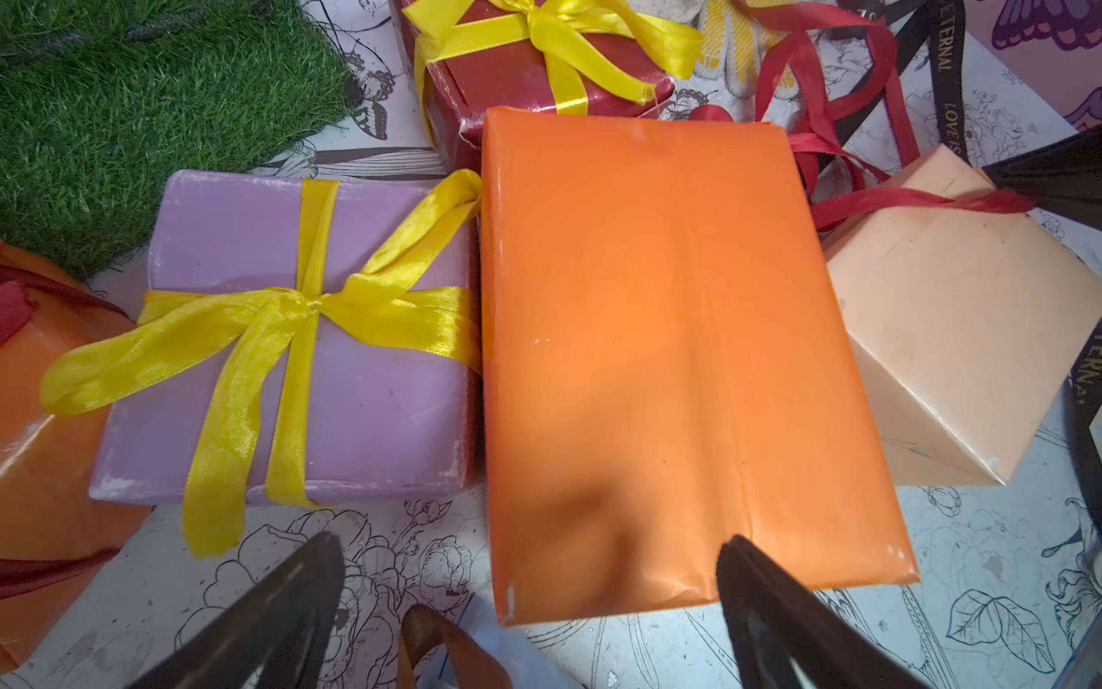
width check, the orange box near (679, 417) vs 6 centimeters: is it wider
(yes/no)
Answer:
Yes.
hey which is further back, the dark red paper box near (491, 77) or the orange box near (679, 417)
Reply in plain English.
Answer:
Depth comparison of the dark red paper box near (491, 77) and the orange box near (679, 417): the farther is the dark red paper box.
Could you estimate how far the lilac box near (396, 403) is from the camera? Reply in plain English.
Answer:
The depth of the lilac box near (396, 403) is 15.2 centimeters.
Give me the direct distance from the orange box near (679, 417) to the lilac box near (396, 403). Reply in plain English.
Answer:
The orange box near (679, 417) and the lilac box near (396, 403) are 10.5 centimeters apart.
